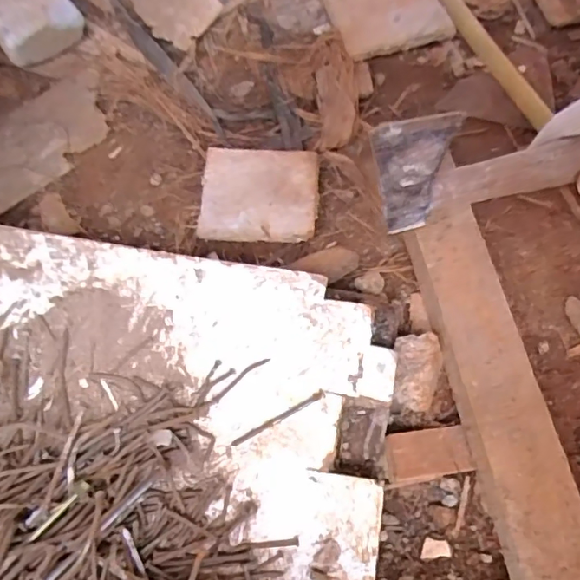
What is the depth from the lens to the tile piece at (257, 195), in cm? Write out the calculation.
Opposite edges: (201, 195), (319, 195)
Real span across the view ≈ 11.0 cm
Apparent span = 319 - 201 = 118 px
Focal length ≈ 510 px
Distance from the camera = focal length · real span / apparent span = 510 · 11.0 / 118 = 47.5 cm
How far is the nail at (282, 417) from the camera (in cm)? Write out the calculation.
Opposite edges: (230, 445), (324, 392)
Real span across the view ≈ 7.8 cm
Apparent span = √((324 - 230)² + (445 - 392)²) = 108 px
Distance from the camera = focal length · real span / apparent span = 510 · 7.8 / 108 = 36.8 cm
